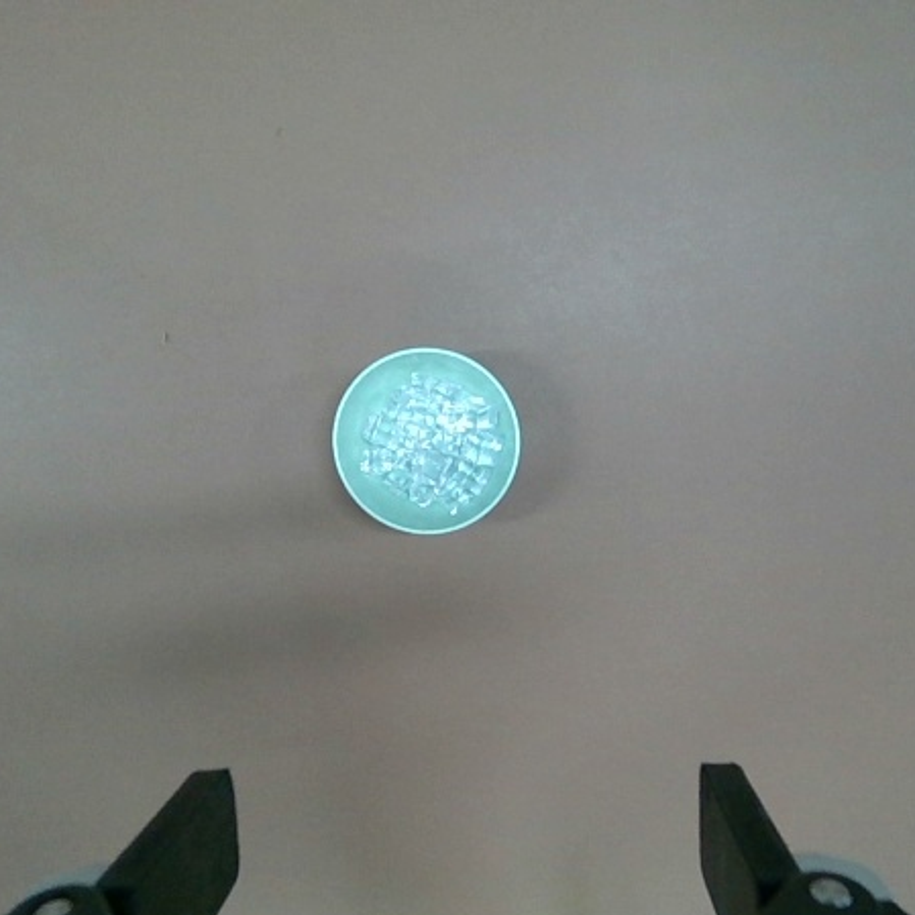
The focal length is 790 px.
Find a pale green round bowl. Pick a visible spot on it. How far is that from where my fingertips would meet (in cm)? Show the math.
Where the fingertips would meet: at (468, 779), depth ~ 16.4 cm
Pale green round bowl: at (355, 469), depth ~ 58.6 cm
Forward = object depth - fingertip depth = 58.6 - 16.4 = 42.2 cm
Right of the fingertips ~ -11.1 cm
Down from the fingertips ~ -7.7 cm
Total distance = sqrt(forward**2 + right**2 + down**2) = sqrt(42.2**2 + (-11.1)**2 + (-7.7)**2) = 44.3 cm
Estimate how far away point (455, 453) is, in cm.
59.6
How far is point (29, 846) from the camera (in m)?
0.667
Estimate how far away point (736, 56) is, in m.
0.578
